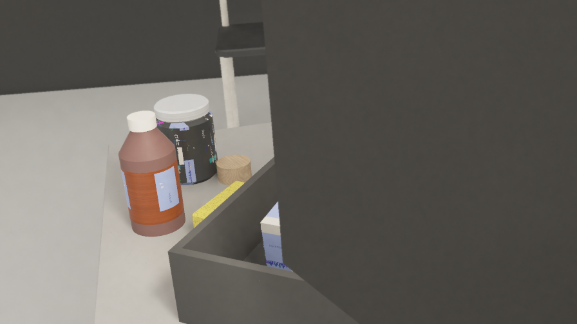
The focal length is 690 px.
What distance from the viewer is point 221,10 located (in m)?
2.89

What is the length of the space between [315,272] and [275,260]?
221 millimetres

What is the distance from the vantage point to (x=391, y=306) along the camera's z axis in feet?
1.23

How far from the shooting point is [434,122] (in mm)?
303

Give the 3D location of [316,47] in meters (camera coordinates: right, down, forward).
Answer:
(0.015, -0.061, 0.364)

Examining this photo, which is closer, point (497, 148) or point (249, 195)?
point (497, 148)

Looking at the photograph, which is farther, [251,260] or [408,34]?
[251,260]

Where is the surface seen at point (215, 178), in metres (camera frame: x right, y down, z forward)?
(-0.095, 0.021, 0.893)

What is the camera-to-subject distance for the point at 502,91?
26.5 cm

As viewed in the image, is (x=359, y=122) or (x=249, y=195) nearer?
(x=359, y=122)

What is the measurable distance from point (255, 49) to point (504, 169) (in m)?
2.34

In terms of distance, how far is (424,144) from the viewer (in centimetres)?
31.3

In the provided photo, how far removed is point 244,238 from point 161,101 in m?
0.26

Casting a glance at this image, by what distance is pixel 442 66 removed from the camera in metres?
0.29

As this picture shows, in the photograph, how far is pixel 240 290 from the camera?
0.57 metres

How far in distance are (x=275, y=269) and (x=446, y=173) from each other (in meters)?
0.28

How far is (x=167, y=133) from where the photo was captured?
848 mm
